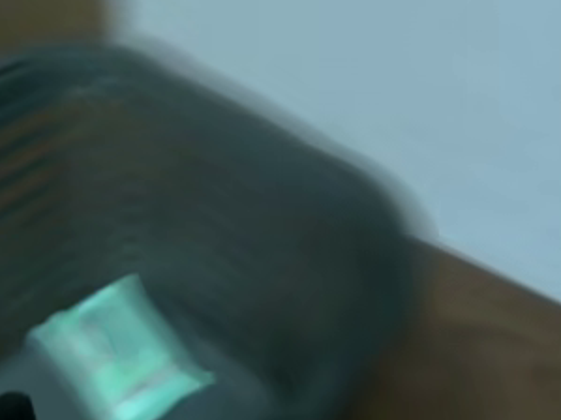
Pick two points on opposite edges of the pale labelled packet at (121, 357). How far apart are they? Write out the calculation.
Real span ≈ 8.8 cm
Opposite edges: (73, 389), (167, 327)
Span in the image = √((167 − 73)² + (389 − 327)²) = 113 px
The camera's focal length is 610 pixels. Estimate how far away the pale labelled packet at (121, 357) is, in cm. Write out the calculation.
Distance = focal length × real span / span in the image = 610 × 8.8 / 113 = 47.5 cm
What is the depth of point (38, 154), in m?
0.421
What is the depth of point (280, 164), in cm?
38.2
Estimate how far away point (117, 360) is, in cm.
50.0
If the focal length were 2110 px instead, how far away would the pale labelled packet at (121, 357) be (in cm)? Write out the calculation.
Distance = focal length × real span / span in the image = 2110 × 8.8 / 113 = 164.3 cm
